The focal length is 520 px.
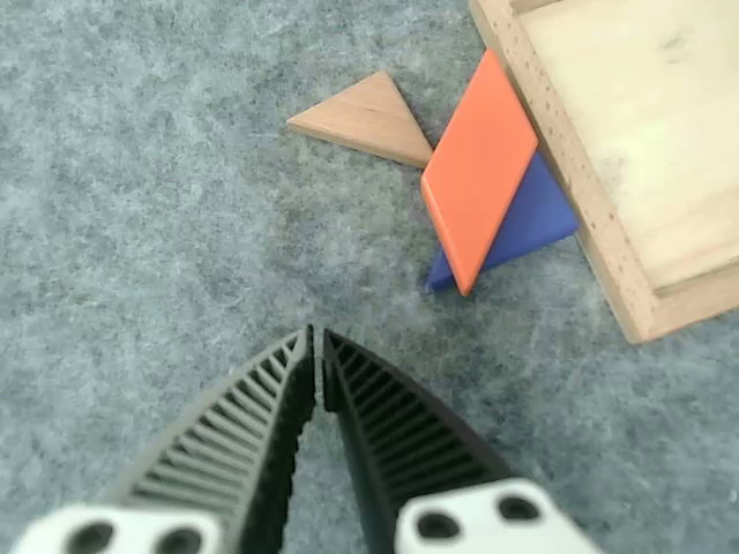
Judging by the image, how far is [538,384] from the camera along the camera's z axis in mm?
138

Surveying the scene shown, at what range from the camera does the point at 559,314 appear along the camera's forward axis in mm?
141

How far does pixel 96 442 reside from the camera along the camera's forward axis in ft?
0.43

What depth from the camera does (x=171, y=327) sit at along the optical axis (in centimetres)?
13.8

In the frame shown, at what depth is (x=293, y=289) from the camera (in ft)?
0.46

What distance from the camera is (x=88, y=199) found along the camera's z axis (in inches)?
5.63

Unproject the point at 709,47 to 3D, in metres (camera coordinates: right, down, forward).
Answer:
(0.101, -0.064, 0.150)

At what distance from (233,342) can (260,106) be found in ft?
0.22

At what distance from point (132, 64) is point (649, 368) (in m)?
0.17

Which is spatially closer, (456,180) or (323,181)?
(456,180)

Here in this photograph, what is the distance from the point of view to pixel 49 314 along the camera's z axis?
5.39 inches

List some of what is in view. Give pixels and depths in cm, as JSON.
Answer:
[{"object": "dark blue triangle", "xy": [534, 218], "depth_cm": 13.5}]

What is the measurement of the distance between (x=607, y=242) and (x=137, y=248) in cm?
12.3

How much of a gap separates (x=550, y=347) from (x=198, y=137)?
0.11 meters

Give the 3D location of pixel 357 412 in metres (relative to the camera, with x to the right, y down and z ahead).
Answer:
(0.000, 0.026, 0.097)

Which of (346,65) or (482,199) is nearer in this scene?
(482,199)

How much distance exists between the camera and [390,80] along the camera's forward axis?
145mm
